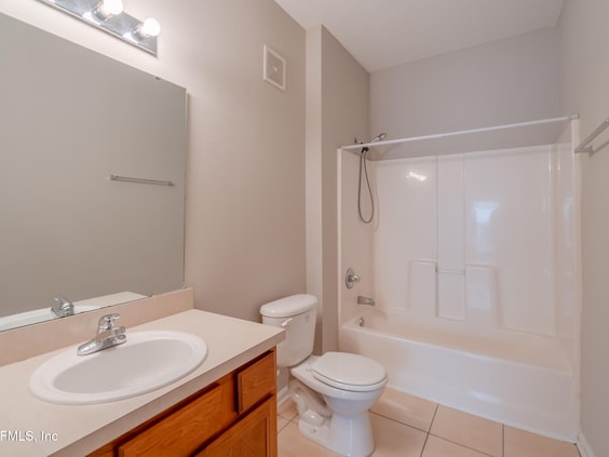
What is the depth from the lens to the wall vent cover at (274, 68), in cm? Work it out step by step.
Edges: (264, 46), (285, 90)
Real span across the line of sight ≈ 31.7 cm
Span in the image = √((285 − 264)² + (90 − 46)²) = 49 px
Focal length ≈ 310 px
Distance = focal length × real span / span in the image = 310 × 31.7 / 49 = 200.6 cm
